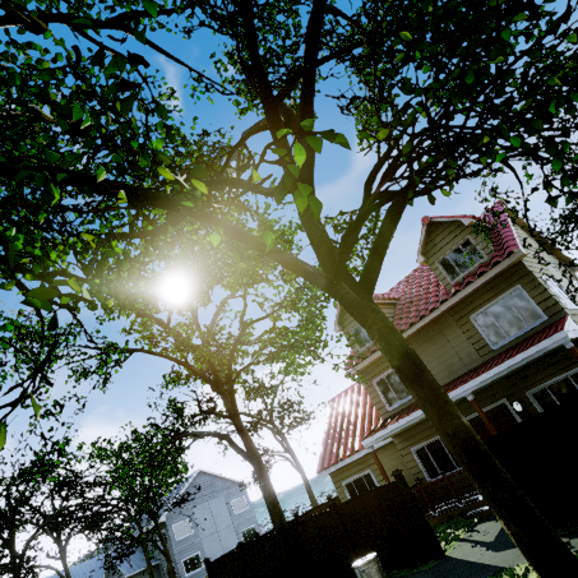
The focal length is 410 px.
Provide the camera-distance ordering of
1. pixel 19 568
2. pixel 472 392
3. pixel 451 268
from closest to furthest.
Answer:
pixel 472 392 < pixel 451 268 < pixel 19 568

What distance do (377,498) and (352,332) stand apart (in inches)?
310

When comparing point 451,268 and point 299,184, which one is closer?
point 299,184

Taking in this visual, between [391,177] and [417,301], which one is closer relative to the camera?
[391,177]

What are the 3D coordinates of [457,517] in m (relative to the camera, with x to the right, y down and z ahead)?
(5.34, 7.27, 13.43)

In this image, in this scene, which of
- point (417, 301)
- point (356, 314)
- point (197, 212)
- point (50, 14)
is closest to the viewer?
point (197, 212)

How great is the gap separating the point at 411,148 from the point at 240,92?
1020cm

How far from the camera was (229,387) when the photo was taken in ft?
65.9

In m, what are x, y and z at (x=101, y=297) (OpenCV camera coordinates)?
(-2.60, 0.12, 5.49)

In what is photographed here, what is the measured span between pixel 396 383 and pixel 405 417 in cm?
266

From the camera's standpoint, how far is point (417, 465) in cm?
1650

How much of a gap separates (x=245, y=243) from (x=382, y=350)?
318 cm

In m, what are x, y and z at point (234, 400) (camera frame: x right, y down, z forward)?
(-2.80, 5.55, 20.42)

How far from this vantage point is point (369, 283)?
8282 millimetres

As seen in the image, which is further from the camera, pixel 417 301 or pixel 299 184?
pixel 417 301

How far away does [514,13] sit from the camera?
141 inches

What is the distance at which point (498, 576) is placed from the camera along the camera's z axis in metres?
8.03

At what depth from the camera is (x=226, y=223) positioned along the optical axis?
21.1ft

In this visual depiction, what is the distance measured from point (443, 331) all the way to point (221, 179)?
1044cm

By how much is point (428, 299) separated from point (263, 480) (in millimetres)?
11547

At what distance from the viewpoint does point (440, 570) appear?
992cm

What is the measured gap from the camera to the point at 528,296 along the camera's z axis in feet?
45.9

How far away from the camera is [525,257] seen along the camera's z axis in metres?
14.1
